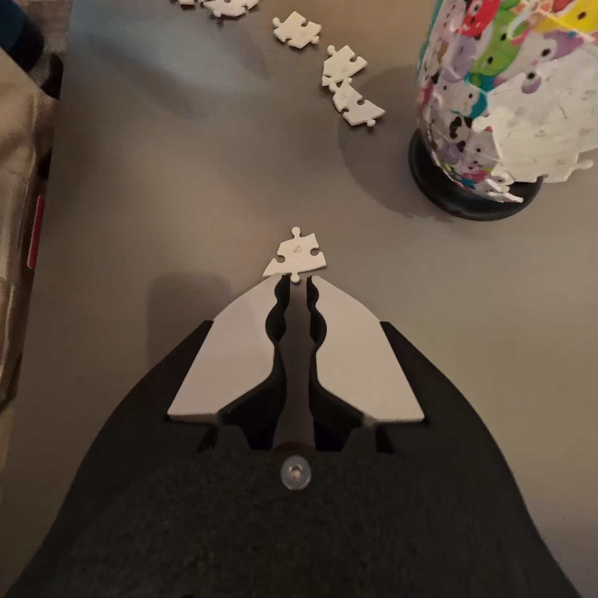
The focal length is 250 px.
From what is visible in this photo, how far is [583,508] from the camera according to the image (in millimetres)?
133

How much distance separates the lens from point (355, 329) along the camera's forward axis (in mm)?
90

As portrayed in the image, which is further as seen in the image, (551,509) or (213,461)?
(551,509)

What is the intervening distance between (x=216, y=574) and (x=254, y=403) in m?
0.03

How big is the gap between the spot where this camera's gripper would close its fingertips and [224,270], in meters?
0.05

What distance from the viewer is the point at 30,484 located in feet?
0.45

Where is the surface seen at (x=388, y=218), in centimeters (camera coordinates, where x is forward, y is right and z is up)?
(16.8, 6.0, 5.4)

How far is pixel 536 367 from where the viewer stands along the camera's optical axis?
5.83 inches

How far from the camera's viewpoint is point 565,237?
165 millimetres

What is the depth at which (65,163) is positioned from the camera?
176mm

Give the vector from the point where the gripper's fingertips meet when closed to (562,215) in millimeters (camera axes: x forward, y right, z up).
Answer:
(25, 177, 45)

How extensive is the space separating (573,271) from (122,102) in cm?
33.4

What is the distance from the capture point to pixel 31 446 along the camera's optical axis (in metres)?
0.14

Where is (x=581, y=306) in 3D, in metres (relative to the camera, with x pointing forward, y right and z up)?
(0.155, 0.175, -0.005)

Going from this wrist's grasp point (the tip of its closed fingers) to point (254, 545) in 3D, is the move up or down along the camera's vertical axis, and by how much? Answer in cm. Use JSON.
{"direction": "down", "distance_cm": 5.0}

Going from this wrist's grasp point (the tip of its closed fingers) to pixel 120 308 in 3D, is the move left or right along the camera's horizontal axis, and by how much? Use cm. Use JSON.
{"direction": "left", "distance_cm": 11.1}

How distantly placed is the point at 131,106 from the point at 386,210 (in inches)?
7.94

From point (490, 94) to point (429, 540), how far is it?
13.7 cm

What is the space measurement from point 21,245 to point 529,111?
27.6 centimetres

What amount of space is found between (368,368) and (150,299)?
5.57 inches

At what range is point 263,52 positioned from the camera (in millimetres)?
197

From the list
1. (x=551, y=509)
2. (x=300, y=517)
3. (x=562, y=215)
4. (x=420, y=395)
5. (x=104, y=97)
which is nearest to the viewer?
(x=300, y=517)

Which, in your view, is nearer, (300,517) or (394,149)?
(300,517)

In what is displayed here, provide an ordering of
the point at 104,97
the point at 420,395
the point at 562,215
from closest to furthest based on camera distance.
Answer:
the point at 420,395 < the point at 562,215 < the point at 104,97

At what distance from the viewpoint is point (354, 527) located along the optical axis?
0.04 meters

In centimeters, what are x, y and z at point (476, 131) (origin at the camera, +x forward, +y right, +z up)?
(10.4, 7.4, 7.0)
